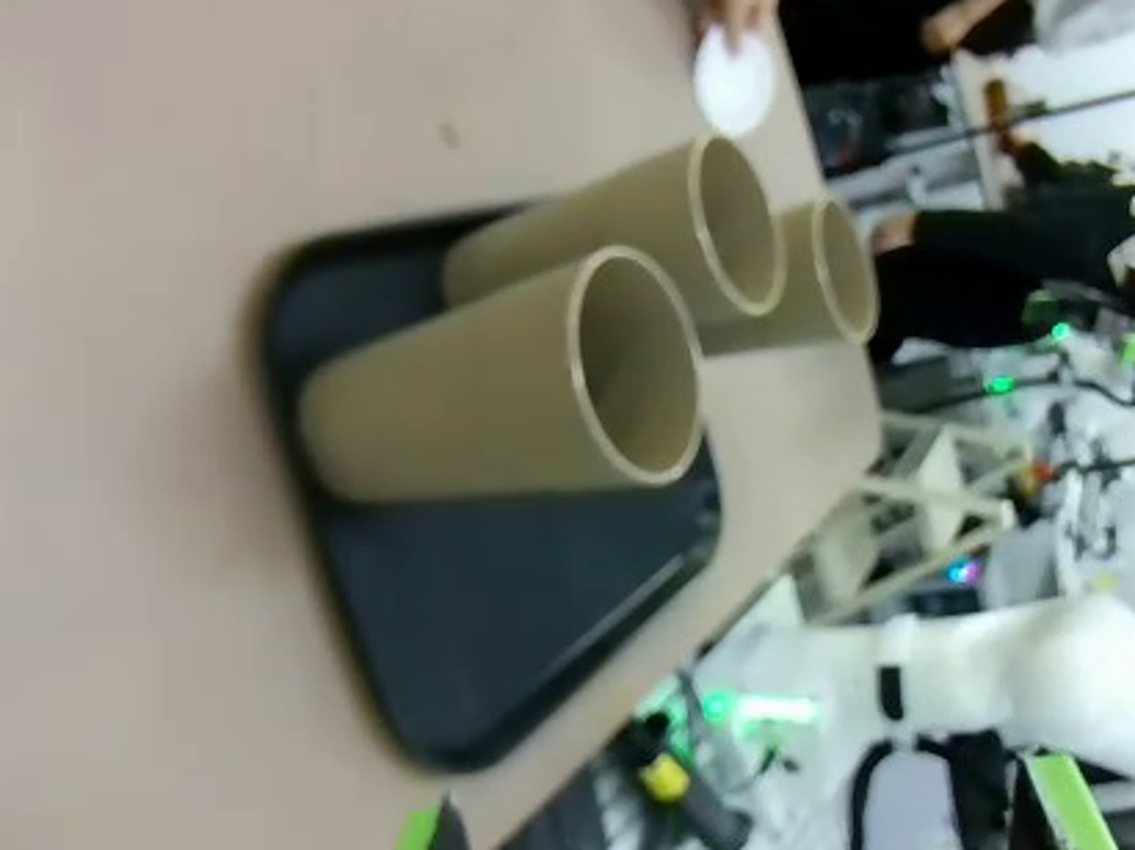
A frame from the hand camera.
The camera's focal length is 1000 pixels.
Set the gripper width for the cup @ (x=553, y=384): how wide is it, in inches? Reply in plain English.
Answer:
Approximately 2.9 inches.
distance from camera to the black tray, in inches? Reply in plain English.
Answer:
About 19.5 inches.
In this picture, how far from the camera is the cup @ (x=553, y=384), in inches? Reply in plain English.
Answer:
Somewhere near 13.0 inches.
